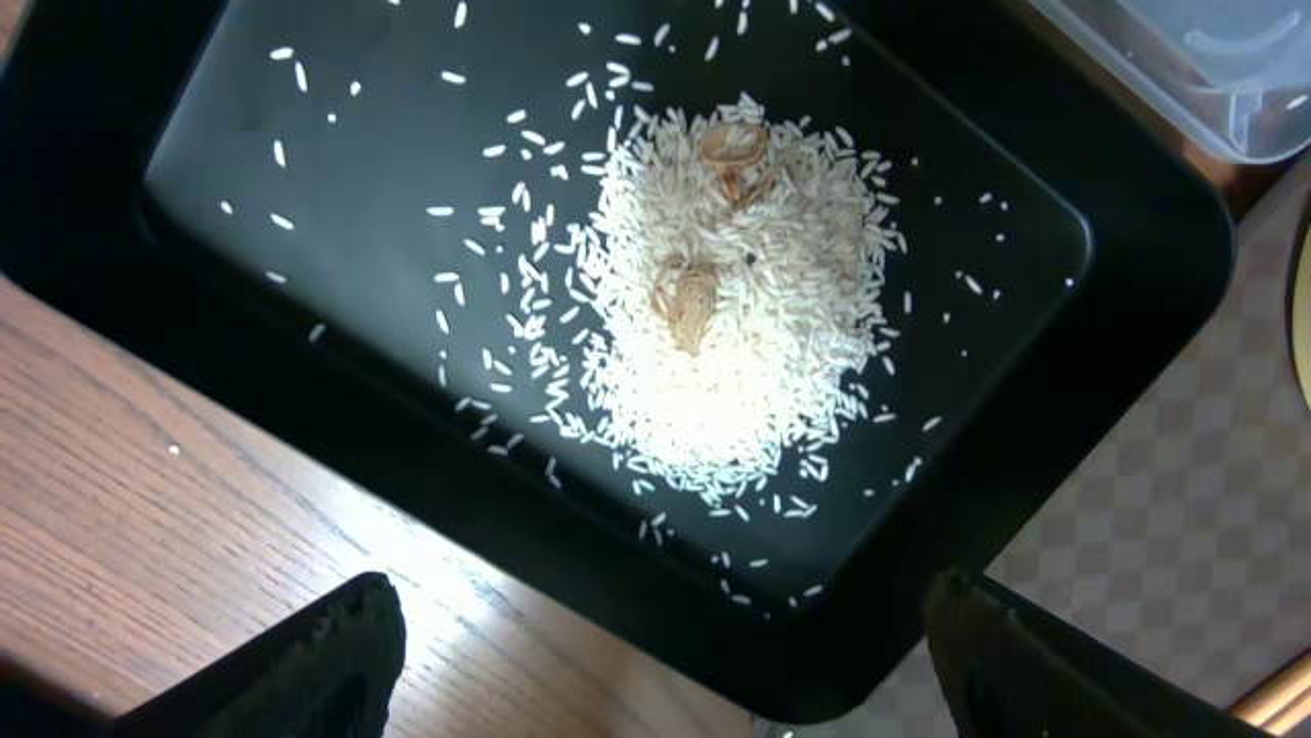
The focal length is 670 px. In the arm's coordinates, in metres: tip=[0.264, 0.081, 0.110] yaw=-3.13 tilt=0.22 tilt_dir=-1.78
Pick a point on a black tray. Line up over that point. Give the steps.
Black tray: pixel (130, 253)
Where the gripper would land: (639, 390)
Gap right in the image ≈ -0.147 m
Gap up in the image ≈ 0.042 m
Image right, in the arm's axes = (cos(yaw), sin(yaw)) = (cos(-3.13), sin(-3.13)) = (-1.000, -0.012)
Image up, in the arm's axes = (-sin(yaw), cos(yaw)) = (0.012, -1.000)
Move = gap right × image right + gap up × image up = -0.147 × (-1.000, -0.012) + 0.042 × (0.012, -1.000) = (0.148, -0.040) m
New position = tip + move = (0.264, 0.081) + (0.148, -0.040) = (0.412, 0.041) m
Length of the move = √(0.148² + (-0.040)²) = 0.153 m
Lined up already (within 0.02 m)? 0.153 ≥ 0.02, so no
